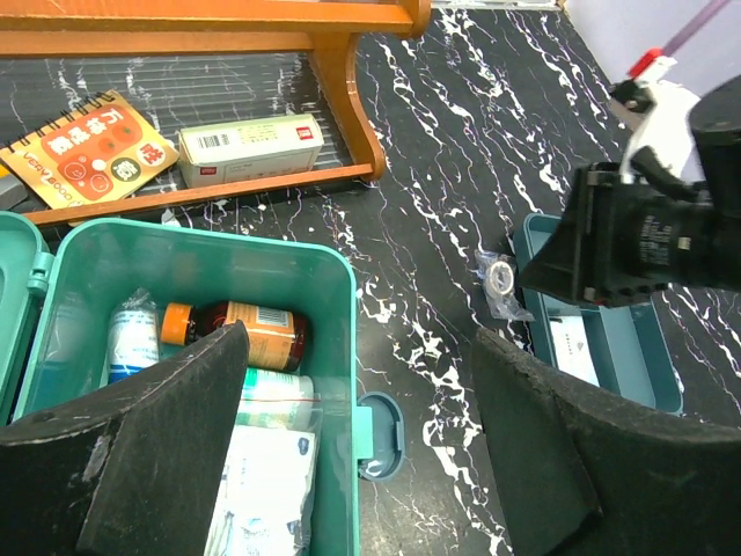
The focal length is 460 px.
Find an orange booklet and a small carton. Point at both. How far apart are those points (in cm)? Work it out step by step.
Orange booklet: pixel (94, 155), depth: about 36.1 cm
Small carton: pixel (235, 151), depth: about 35.8 cm
Offset in the image plane: about 11.5 cm
Depth offset = 36.1 - 35.8 = 0.3 cm
Straight-line distance = sqrt(offset in the image plane^2 + depth offset^2) = sqrt(11.5^2 + 0.3^2) = 11.5 cm
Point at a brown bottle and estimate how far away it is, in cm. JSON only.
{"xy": [276, 330], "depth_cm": 31.5}
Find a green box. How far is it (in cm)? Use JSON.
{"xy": [109, 257], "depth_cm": 26.3}
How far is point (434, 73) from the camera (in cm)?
56.7
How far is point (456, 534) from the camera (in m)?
0.36
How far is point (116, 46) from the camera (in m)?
0.42
